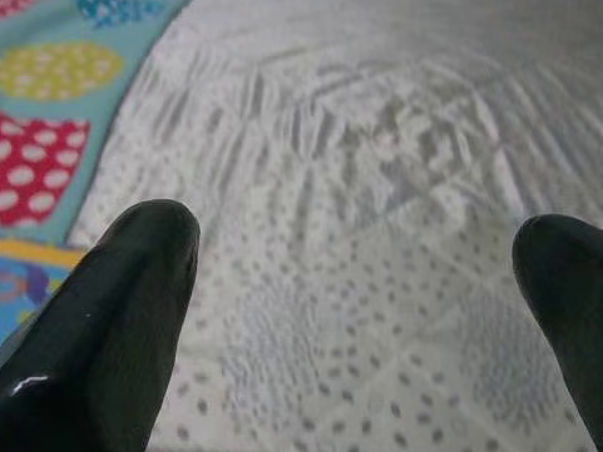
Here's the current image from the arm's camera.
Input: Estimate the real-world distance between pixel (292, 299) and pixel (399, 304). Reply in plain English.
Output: Somewhere around 77mm.
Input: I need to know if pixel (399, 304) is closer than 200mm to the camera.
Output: No.
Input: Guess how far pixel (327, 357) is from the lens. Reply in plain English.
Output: 333mm or so.
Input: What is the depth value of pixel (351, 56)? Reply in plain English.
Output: Roughly 678mm.
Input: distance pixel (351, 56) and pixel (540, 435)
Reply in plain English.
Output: Best guess: 521mm.
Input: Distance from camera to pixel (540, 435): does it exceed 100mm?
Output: Yes.
